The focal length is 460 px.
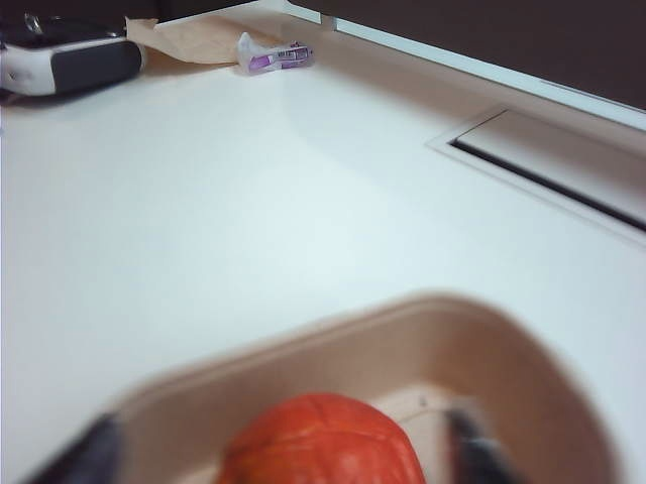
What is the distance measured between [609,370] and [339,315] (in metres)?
0.139

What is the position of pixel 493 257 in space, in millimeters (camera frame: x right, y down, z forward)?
(104, 11, 291)

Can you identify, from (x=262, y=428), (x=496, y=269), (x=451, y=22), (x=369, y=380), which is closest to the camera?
(x=262, y=428)

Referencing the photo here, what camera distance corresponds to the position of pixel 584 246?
297 mm

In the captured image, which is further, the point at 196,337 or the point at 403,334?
the point at 196,337

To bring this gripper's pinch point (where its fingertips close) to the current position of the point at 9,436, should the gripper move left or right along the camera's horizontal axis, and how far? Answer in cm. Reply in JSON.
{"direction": "left", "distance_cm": 13.9}

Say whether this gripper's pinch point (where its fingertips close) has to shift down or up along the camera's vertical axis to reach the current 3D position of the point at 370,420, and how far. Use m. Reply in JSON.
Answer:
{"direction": "down", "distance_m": 0.018}

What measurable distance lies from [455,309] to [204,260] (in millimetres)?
165

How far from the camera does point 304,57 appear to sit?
0.543 meters

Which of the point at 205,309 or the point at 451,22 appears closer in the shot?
the point at 205,309

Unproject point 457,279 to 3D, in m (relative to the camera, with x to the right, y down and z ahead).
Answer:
(0.078, 0.024, 0.278)

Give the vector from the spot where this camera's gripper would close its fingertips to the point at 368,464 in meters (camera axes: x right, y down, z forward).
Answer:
(0.020, 0.027, 0.035)

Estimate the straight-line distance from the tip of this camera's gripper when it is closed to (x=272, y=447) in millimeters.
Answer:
47

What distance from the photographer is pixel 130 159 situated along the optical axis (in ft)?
1.281

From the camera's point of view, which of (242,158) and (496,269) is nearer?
(496,269)

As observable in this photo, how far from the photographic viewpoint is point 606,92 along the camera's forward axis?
40.1 cm

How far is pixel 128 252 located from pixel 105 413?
11.5 centimetres

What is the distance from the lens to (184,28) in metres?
0.644

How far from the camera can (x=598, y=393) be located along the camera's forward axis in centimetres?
22.1

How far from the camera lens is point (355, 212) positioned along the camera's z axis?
1.083 feet

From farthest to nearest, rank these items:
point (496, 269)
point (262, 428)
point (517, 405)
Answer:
1. point (496, 269)
2. point (517, 405)
3. point (262, 428)

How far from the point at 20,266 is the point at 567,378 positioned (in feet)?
1.031

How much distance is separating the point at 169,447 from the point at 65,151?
0.314 metres

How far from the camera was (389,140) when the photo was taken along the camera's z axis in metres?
0.406

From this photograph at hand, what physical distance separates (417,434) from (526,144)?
0.283 metres

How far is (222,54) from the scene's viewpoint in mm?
564

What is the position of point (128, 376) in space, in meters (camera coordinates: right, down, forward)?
(-0.102, 0.069, 0.234)
